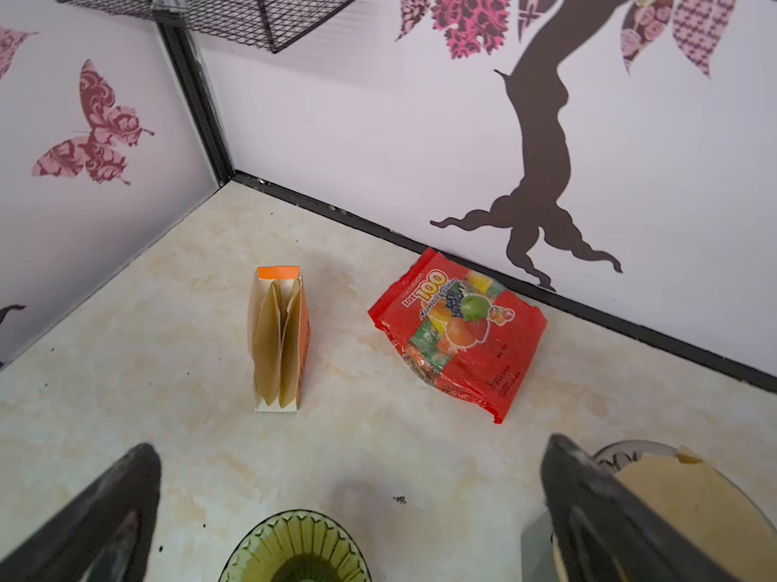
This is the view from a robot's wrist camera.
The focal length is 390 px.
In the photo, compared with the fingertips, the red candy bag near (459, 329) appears higher.
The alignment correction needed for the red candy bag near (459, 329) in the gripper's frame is 5 in to the right and 8 in down.
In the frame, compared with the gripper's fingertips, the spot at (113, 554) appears lower.
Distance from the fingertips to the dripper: 10 in.
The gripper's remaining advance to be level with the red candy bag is 12 in.
